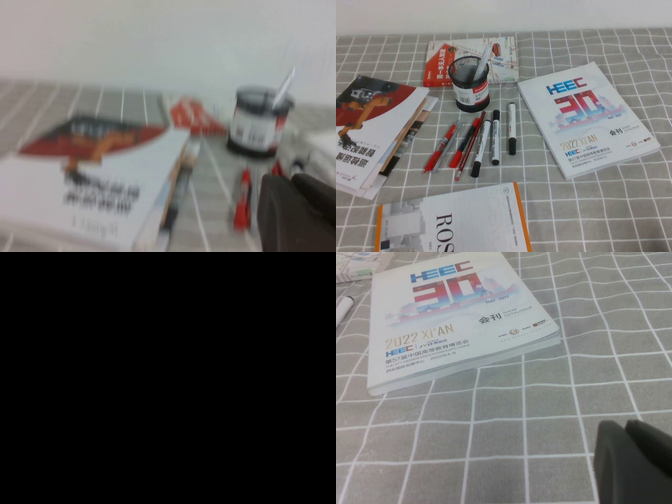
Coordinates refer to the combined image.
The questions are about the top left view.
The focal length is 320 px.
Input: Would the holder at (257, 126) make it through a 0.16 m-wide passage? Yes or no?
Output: Yes.
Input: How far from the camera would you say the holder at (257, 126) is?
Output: 488 mm.
